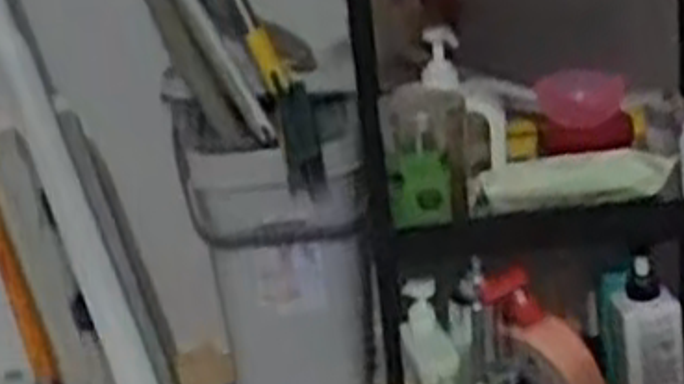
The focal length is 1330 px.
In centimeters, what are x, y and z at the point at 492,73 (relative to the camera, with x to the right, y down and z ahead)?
(16.3, -12.9, 143.6)

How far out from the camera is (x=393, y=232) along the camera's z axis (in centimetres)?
128.5

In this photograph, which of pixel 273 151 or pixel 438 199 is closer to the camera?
pixel 438 199

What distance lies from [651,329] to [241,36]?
61.0cm

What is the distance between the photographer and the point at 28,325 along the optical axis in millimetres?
1335

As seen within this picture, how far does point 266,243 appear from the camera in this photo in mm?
1423

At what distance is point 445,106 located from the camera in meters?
1.329

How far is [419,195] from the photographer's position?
1.275 m

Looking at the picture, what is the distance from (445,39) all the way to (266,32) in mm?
367

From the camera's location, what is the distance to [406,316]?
51.35 inches

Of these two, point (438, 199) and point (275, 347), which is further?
point (275, 347)

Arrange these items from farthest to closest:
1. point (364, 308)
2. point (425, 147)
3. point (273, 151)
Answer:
point (364, 308) → point (273, 151) → point (425, 147)

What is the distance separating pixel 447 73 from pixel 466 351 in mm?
282

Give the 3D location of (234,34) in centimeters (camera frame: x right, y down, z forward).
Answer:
(-12.7, -18.7, 158.8)

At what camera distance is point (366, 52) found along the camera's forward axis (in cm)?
128.8

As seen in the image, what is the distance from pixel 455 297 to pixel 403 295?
51 millimetres

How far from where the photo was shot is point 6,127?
1481mm

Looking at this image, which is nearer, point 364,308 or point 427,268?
point 427,268

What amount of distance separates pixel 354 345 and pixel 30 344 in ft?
1.381

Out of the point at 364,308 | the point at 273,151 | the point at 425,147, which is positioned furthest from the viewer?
the point at 364,308

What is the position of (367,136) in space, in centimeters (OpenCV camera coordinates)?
(2.6, -5.6, 134.4)

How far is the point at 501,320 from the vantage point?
4.244ft

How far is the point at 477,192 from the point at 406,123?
5.87 inches
